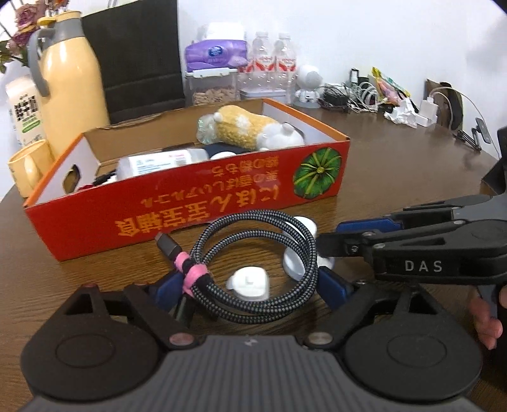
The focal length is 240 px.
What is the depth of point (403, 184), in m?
0.292
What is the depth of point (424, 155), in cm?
39.0
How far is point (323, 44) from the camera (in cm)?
58.4
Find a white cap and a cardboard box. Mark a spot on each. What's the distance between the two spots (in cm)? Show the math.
White cap: at (249, 282), depth: about 16.2 cm
Cardboard box: at (90, 221), depth: about 16.8 cm
Gap across the image: about 14.2 cm
Depth gap = 16.8 - 16.2 = 0.6 cm
Distance = sqrt(gap across the image^2 + depth gap^2) = sqrt(14.2^2 + 0.6^2) = 14.2 cm
